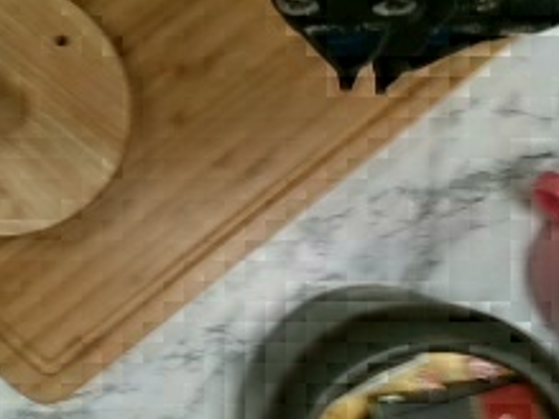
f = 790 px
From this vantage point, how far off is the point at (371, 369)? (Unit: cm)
approx. 35.2 cm
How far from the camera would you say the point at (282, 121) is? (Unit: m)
approx. 0.469 m
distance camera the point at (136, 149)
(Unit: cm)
approx. 45.9 cm
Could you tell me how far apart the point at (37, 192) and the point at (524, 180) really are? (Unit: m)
approx. 0.294 m
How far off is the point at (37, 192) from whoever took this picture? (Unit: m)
approx. 0.427 m
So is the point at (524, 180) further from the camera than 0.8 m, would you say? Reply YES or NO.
NO
